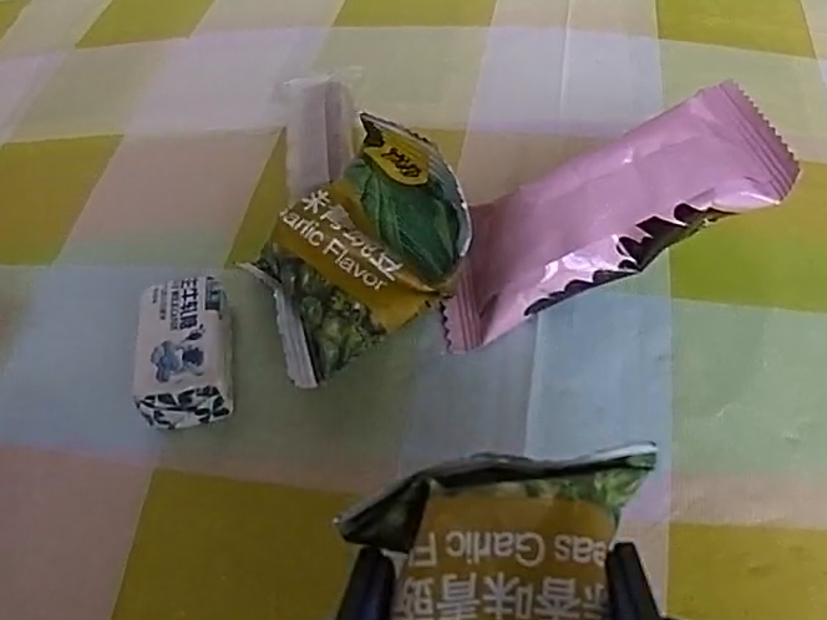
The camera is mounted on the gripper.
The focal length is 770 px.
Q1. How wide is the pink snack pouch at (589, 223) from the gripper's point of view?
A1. ~2.9 centimetres

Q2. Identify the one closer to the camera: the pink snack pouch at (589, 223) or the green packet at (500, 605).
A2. the green packet

